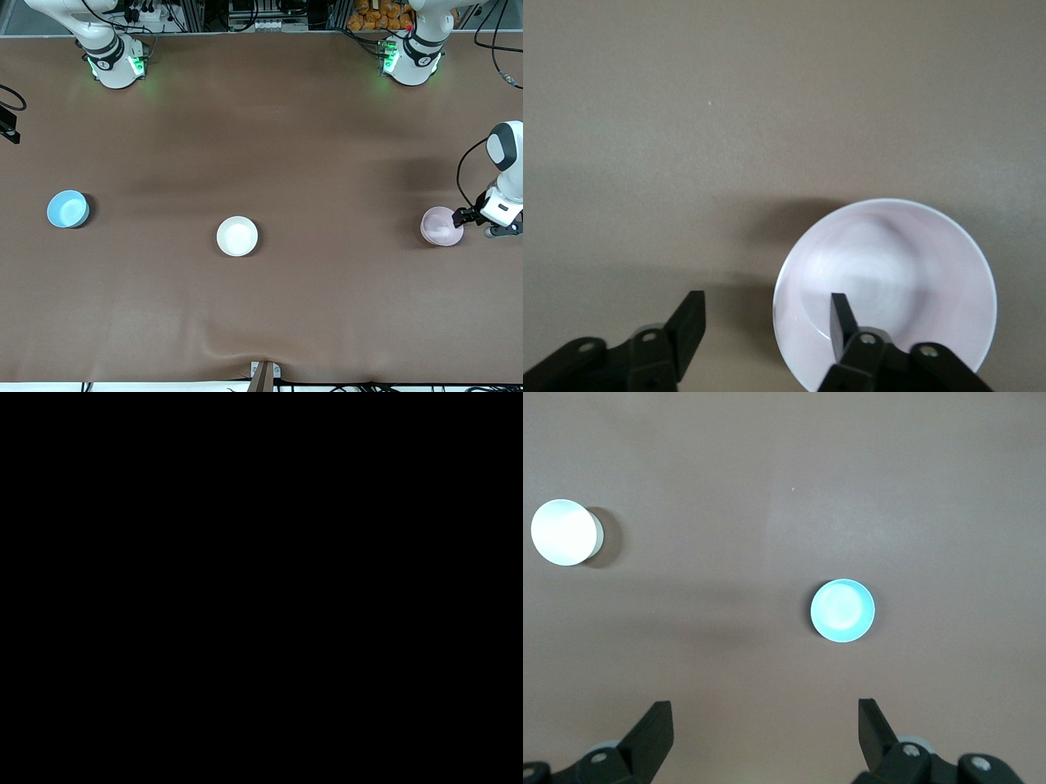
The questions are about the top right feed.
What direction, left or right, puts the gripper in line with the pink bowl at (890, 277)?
right
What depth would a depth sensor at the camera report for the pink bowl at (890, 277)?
0.211 m
